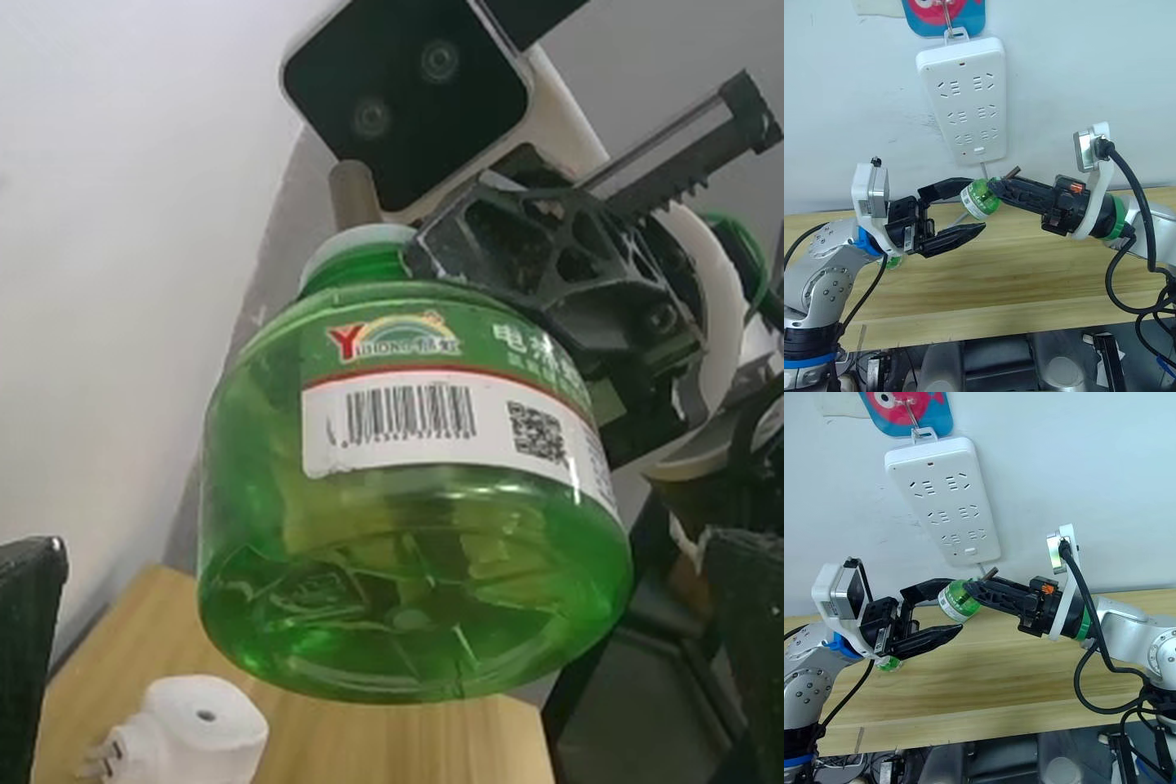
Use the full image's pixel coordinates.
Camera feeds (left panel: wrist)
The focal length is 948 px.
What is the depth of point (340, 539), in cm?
10.2
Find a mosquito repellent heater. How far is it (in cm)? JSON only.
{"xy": [179, 744], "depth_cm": 42.3}
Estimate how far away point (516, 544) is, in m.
0.105
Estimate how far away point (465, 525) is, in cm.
10.1
